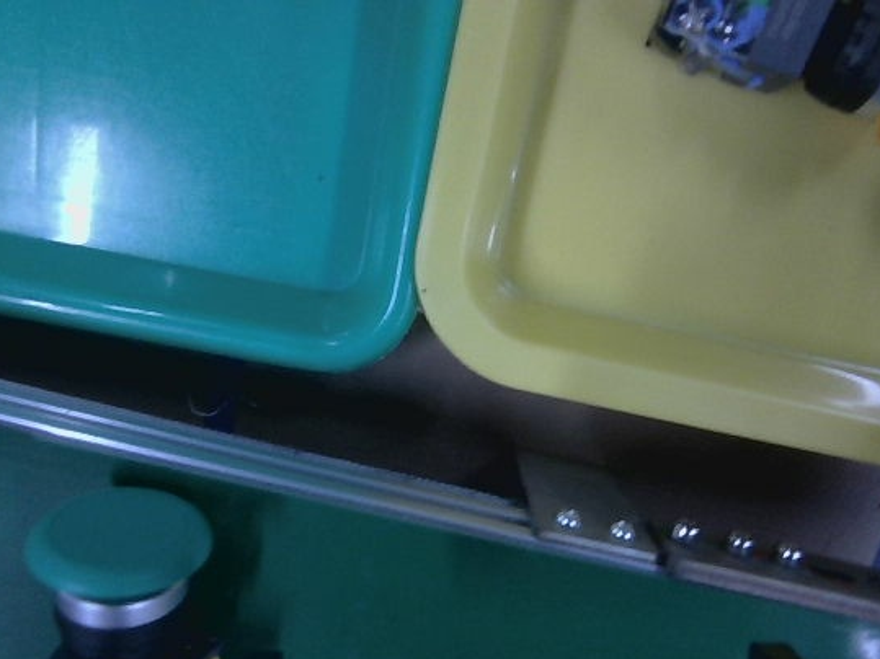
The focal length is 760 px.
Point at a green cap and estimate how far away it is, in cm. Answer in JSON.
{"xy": [116, 545], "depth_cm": 18.4}
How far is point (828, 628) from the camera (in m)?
0.195
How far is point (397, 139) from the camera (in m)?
0.218
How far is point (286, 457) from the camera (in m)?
0.204
